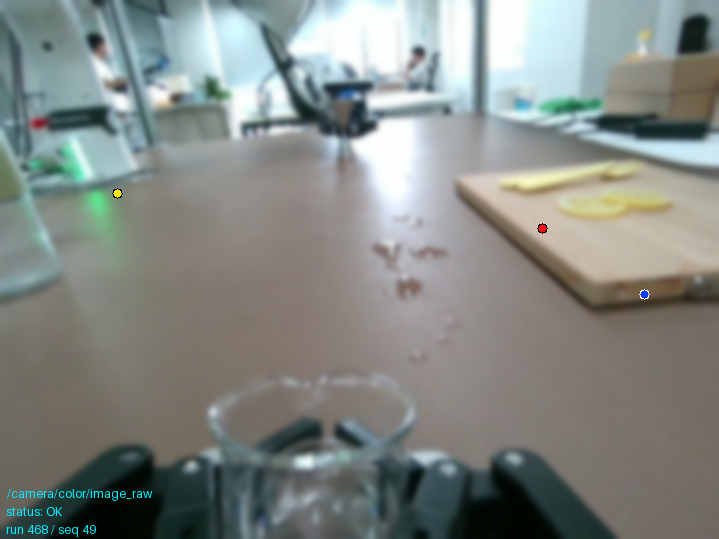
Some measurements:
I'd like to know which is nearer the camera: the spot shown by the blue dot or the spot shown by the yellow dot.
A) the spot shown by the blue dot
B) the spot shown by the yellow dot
A) the spot shown by the blue dot

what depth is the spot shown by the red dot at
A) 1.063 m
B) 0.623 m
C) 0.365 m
C) 0.365 m

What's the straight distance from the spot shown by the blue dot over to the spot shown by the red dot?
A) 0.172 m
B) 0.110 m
B) 0.110 m

